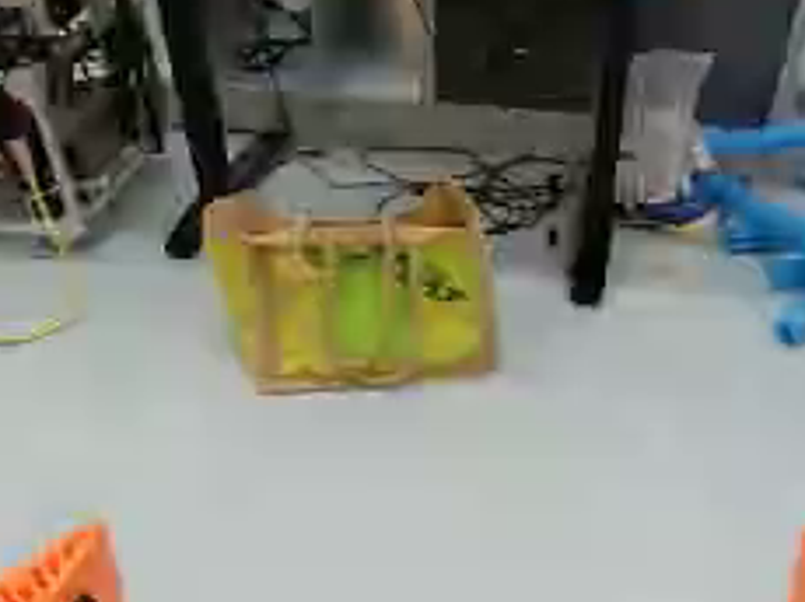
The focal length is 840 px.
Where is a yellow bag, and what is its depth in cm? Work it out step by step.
Position in the image: (341, 306)
Edge pixels: (225, 294), (491, 281)
Span in pixels = √((491 − 225)² + (294 − 281)²) = 266 px
Physical span ≈ 46.8 cm
Distance from the camera = focal length × physical span / span in pixels = 840 × 46.8 / 266 = 147.8 cm
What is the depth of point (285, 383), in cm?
151.7
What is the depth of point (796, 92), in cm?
198.7
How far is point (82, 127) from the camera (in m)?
1.795
